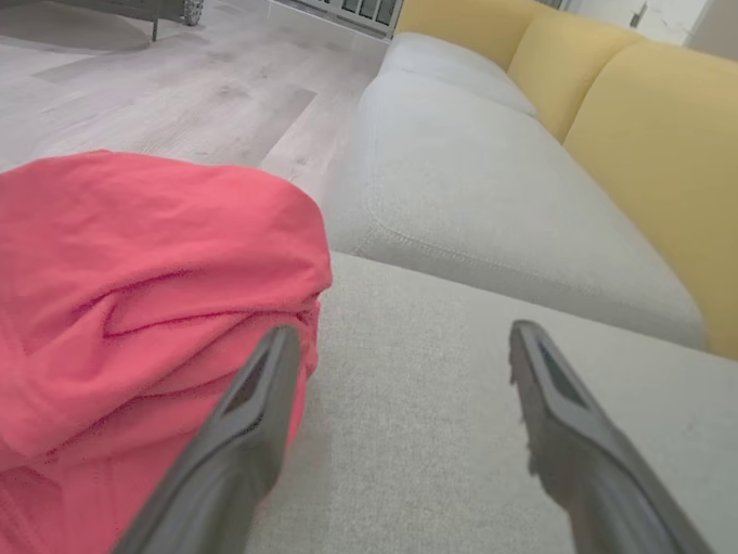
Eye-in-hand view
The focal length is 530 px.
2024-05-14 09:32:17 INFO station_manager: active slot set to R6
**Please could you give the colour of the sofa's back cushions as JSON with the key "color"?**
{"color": "yellow"}

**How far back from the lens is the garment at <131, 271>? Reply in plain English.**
0.20 metres.

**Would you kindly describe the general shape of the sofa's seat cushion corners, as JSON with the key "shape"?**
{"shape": "rounded"}

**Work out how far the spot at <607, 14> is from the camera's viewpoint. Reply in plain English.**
It's roughly 2.50 metres from the lens.

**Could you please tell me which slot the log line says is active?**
The active slot is R6.

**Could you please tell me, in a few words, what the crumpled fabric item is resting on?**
On the sofa seat

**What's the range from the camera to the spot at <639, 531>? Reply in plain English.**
Around 0.06 metres.

